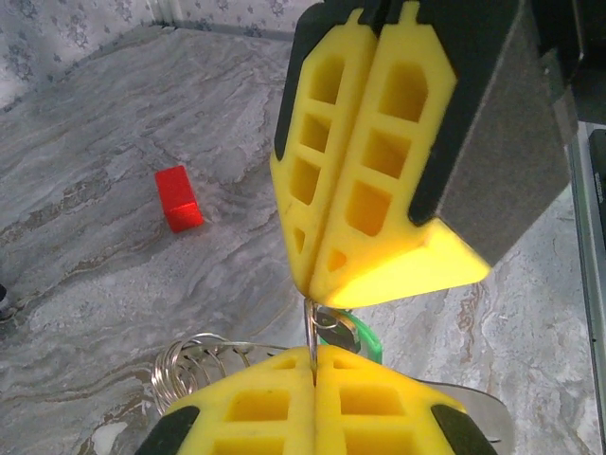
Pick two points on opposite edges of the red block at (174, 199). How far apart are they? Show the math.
Real size ≈ 3.0 cm
Edge pixels: (161, 204), (193, 192)
Apparent size = sqrt((193 - 161)^2 + (204 - 192)^2) = 34 px
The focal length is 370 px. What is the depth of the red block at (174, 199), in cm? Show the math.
Distance from the camera = focal length * real size / apparent size = 370 * 3.0 / 34 = 32.6 cm
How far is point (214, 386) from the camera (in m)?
0.07
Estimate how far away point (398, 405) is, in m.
0.07
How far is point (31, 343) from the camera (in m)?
0.28
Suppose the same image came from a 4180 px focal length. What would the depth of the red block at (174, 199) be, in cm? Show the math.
Distance from the camera = focal length * real size / apparent size = 4180 * 3.0 / 34 = 368.8 cm
